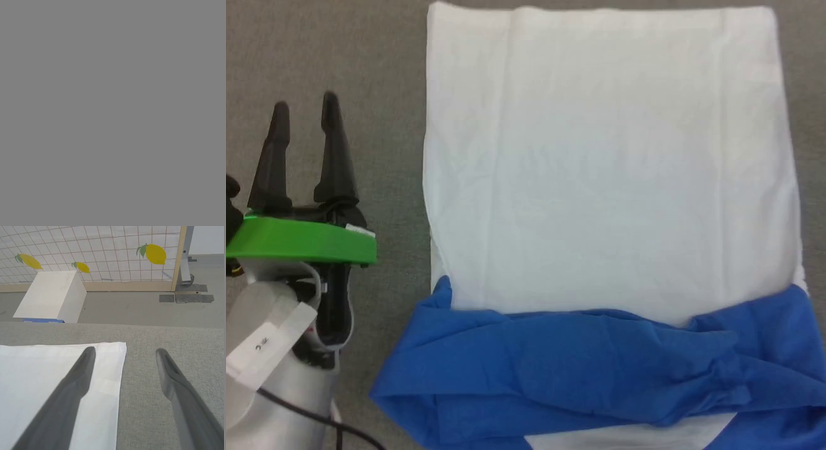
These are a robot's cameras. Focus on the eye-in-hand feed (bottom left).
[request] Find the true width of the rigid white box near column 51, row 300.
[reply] 0.274 meters
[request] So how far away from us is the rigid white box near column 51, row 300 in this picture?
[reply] 0.653 meters
